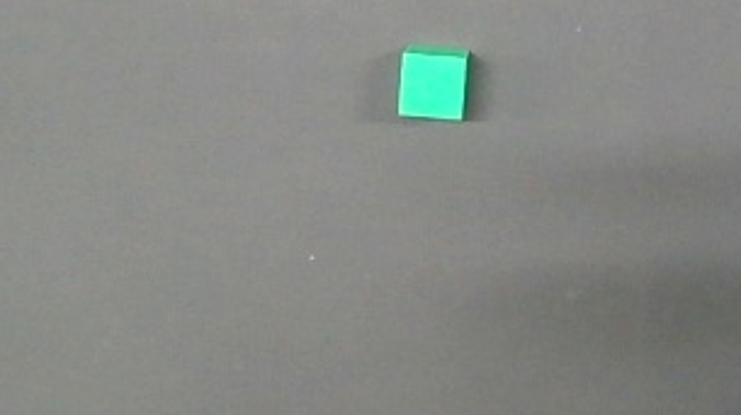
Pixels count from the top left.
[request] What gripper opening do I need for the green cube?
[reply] Approximately 3.8 cm
